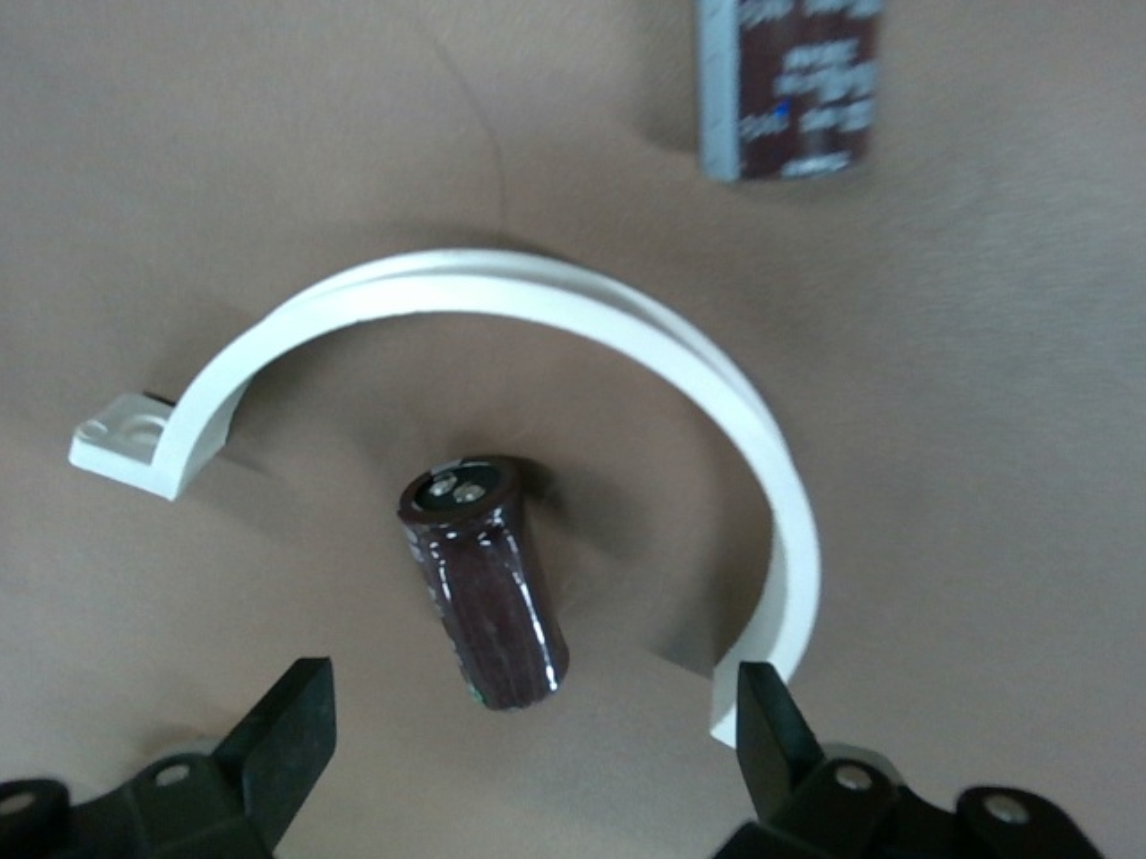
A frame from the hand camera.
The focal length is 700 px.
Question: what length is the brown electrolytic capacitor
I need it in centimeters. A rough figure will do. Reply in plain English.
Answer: Somewhere around 7 cm.

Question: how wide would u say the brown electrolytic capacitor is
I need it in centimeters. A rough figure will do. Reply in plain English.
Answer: About 3 cm.

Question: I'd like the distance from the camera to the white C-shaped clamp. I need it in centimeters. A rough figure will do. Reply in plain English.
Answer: I'd say 13 cm.

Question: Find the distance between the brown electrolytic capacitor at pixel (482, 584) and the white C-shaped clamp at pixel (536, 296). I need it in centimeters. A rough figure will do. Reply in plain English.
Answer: The distance is about 7 cm.

